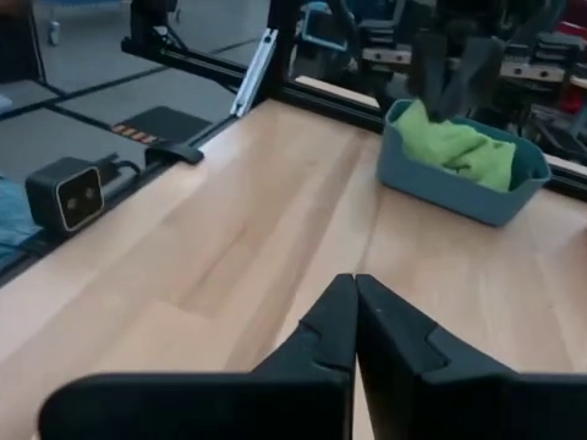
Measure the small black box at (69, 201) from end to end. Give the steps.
True size ≈ 5.4 cm
Opposite edges: (50, 163), (83, 228)
Size in pixels = √((83 − 50)² + (228 − 163)²) = 73 px
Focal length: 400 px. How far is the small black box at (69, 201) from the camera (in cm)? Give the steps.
Depth = focal length × true size / size in pixels = 400 × 5.4 / 73 = 29.6 cm
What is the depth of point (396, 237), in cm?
41.5
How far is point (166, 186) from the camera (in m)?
0.395
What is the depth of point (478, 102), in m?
0.327
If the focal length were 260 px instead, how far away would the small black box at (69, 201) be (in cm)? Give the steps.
Depth = focal length × true size / size in pixels = 260 × 5.4 / 73 = 19.2 cm
